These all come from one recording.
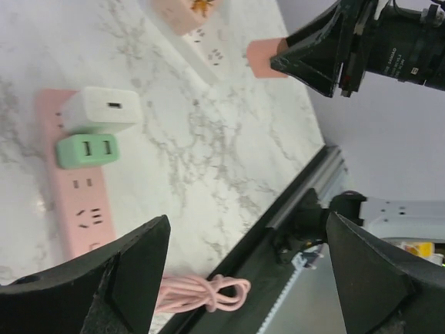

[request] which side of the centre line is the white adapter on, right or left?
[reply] Left.
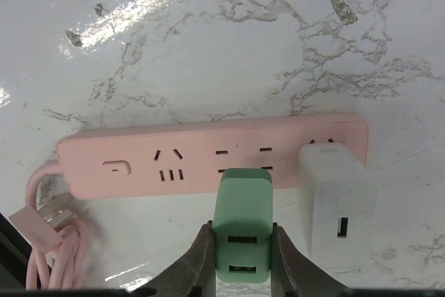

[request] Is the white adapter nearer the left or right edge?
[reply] Right.
